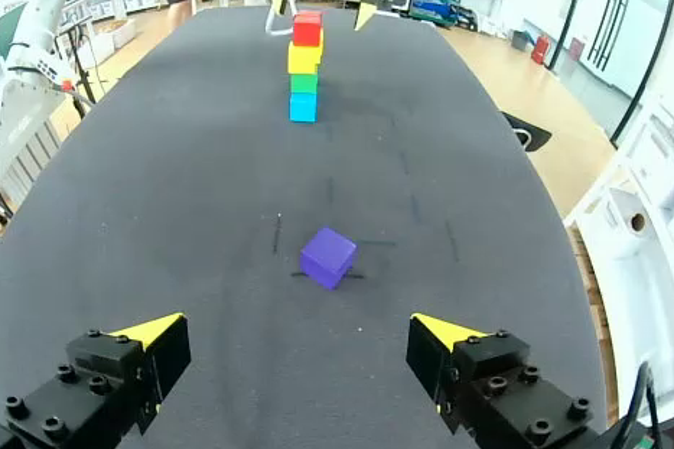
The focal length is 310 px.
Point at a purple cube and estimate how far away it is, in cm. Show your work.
Location: (328, 257)
Edge pixels: (309, 242), (347, 271)
Apparent size = sqrt((347 - 309)**2 + (271 - 242)**2) = 48 px
Real size ~ 3.4 cm
Distance from the camera = focal length * real size / apparent size = 310 * 3.4 / 48 = 22.0 cm
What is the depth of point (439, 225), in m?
0.270
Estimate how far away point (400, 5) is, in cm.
280.3
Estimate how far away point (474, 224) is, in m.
0.272
